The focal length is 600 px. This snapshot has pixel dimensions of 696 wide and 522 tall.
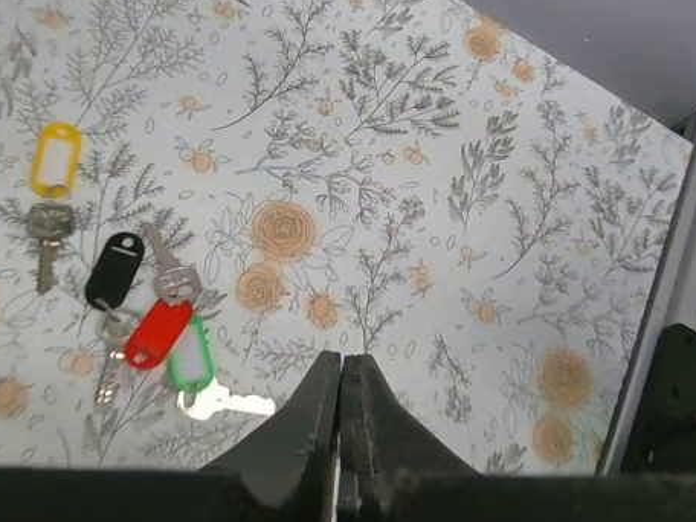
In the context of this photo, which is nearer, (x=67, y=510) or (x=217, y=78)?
(x=67, y=510)

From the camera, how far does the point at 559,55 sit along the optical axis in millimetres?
524

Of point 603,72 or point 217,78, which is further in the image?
point 603,72

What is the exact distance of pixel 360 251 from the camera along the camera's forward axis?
14.75 inches

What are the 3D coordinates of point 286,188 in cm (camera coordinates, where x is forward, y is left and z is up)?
(37.8, 3.9, 4.5)

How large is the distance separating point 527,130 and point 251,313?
0.246 metres

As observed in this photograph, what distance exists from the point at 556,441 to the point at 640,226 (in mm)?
179

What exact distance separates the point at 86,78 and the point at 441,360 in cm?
28.0

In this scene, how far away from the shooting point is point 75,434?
30.1cm

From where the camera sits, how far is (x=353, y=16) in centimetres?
43.9

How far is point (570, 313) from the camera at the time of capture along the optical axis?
39.5 centimetres

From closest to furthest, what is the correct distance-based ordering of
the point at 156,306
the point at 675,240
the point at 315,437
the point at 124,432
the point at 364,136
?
1. the point at 315,437
2. the point at 124,432
3. the point at 156,306
4. the point at 364,136
5. the point at 675,240

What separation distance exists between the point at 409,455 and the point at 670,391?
14.70 inches

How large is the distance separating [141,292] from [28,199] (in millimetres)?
84

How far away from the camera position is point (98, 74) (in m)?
0.375

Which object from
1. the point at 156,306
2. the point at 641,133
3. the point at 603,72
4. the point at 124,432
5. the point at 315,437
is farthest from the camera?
the point at 603,72

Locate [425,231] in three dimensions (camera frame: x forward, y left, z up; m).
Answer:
(0.391, -0.050, 0.019)

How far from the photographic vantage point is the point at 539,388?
371mm

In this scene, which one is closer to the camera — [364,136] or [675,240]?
[364,136]

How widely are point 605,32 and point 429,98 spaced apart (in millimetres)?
181

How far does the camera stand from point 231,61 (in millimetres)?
401

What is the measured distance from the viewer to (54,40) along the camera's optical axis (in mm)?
376

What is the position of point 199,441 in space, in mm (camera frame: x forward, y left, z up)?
(313, 80, -97)
